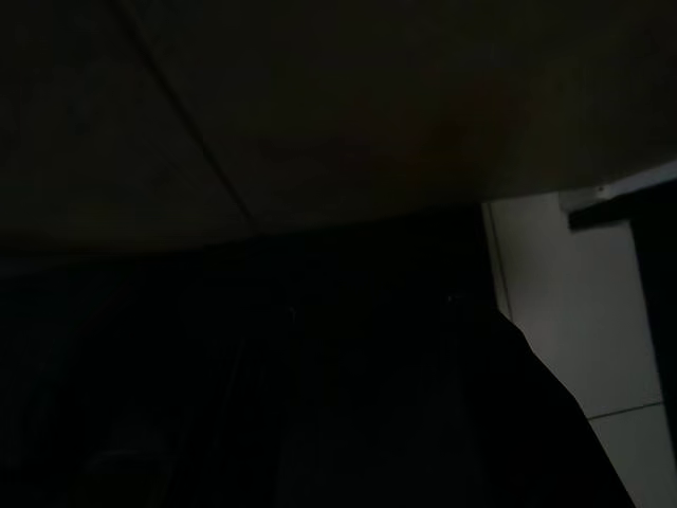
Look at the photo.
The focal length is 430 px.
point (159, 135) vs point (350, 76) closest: point (350, 76)
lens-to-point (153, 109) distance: 24.0 centimeters
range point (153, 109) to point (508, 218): 64.9 centimeters
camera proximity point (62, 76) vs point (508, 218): point (62, 76)
